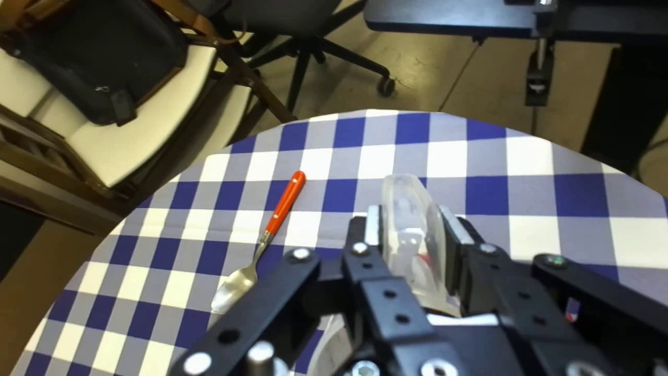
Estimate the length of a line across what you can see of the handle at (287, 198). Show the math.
Actual span ≈ 9.0 cm
Opposite edges: (269, 232), (302, 171)
Span in pixels = sqrt((302 - 269)^2 + (232 - 171)^2) = 69 px
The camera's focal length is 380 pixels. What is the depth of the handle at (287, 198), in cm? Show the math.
Depth = focal length * actual span / span in pixels = 380 * 9.0 / 69 = 49.6 cm
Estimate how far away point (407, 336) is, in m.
0.083
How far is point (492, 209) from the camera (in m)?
0.402
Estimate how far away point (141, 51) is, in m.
1.020
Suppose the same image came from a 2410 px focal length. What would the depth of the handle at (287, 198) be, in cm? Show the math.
Depth = focal length * actual span / span in pixels = 2410 * 9.0 / 69 = 314.3 cm
